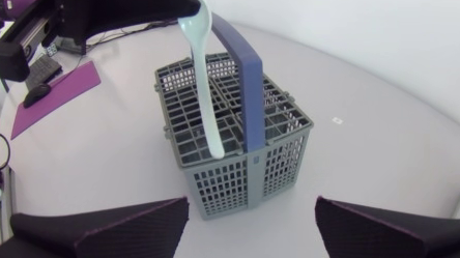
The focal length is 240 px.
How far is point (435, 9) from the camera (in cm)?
36.4
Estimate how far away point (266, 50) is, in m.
0.664
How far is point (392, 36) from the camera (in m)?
0.492
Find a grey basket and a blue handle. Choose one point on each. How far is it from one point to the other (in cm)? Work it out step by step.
Grey basket: pixel (235, 181), depth ≈ 25.6 cm
Blue handle: pixel (247, 59), depth ≈ 16.8 cm
Difference across the image ≈ 10.6 cm
Depth difference = 25.6 - 16.8 = 8.8 cm
Total distance = √(difference across the image² + depth difference²) = √(10.6² + 8.8²) = 13.8 cm
